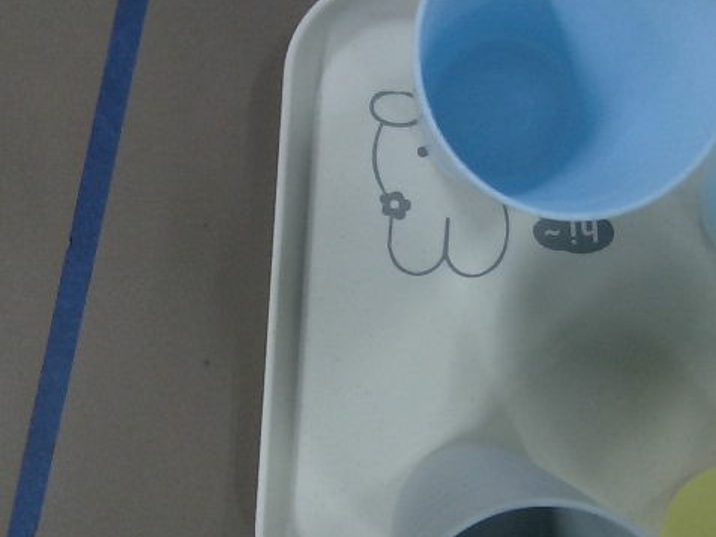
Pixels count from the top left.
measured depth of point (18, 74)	23 centimeters
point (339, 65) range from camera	24 centimeters
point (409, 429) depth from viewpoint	24 centimeters
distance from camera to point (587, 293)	24 centimeters
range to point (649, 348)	25 centimeters
